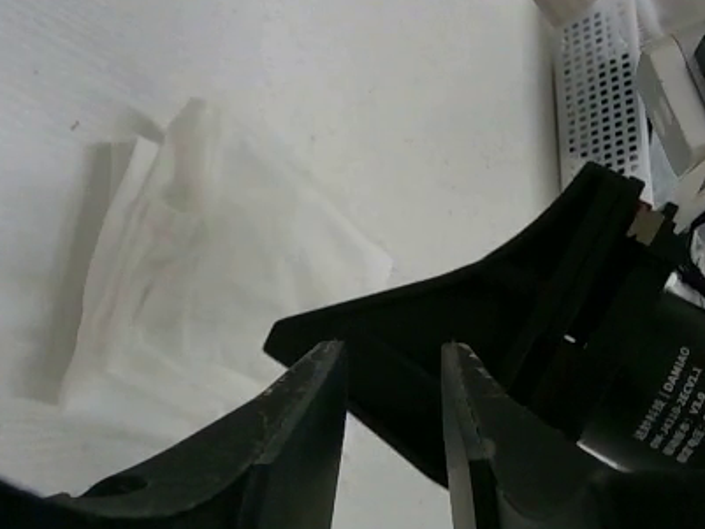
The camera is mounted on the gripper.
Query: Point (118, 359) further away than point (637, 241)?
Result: yes
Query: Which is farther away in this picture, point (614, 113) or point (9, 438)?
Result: point (614, 113)
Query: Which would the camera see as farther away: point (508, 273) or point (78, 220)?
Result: point (78, 220)
